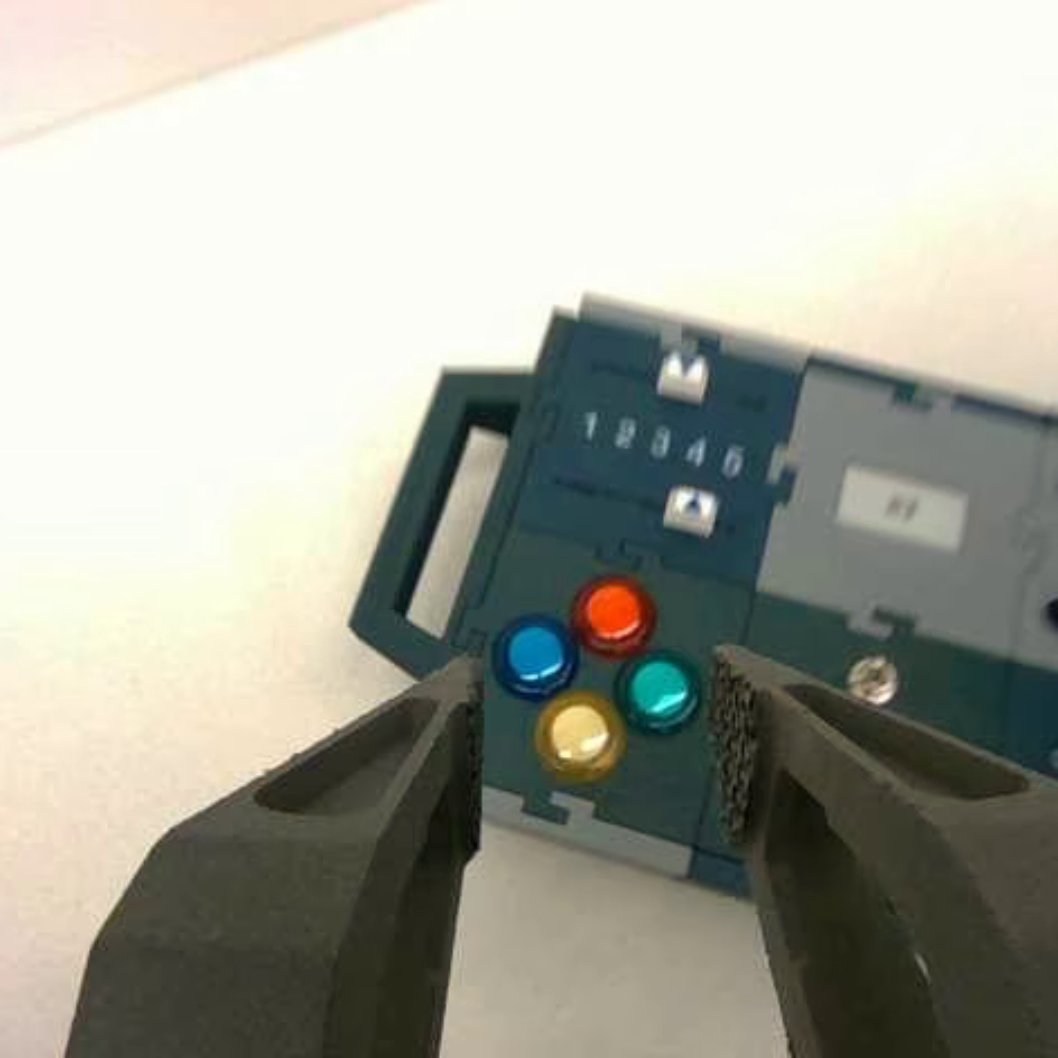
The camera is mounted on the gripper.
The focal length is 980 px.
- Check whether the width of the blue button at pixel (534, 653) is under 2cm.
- No
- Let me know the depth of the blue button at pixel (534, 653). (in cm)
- 36.5cm
